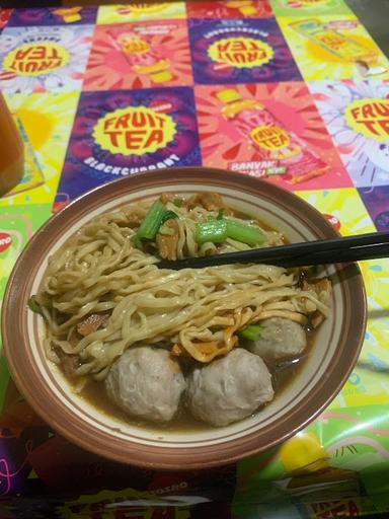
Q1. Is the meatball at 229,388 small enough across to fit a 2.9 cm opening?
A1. No.

